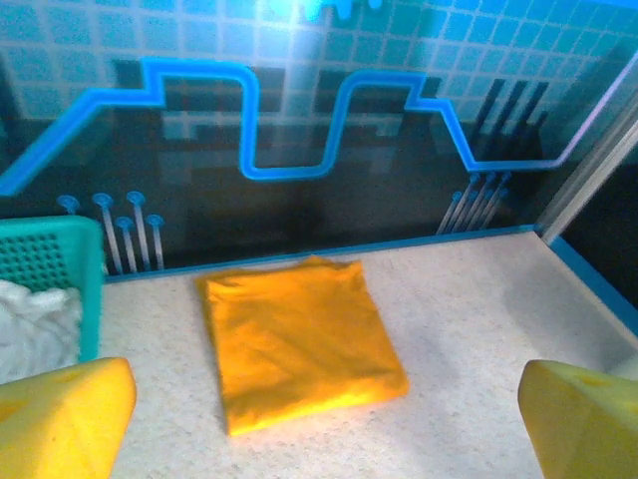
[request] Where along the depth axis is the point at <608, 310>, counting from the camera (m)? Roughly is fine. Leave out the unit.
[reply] 0.68
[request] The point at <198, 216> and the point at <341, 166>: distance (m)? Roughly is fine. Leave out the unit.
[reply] 0.21
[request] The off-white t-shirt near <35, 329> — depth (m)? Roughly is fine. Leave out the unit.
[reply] 0.43
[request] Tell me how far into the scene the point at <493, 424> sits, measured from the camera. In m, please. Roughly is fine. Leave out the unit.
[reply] 0.49
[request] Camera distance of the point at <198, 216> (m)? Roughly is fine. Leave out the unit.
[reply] 0.53
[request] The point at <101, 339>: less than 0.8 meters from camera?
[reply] Yes.
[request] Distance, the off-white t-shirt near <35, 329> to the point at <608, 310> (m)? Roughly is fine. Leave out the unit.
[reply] 0.86
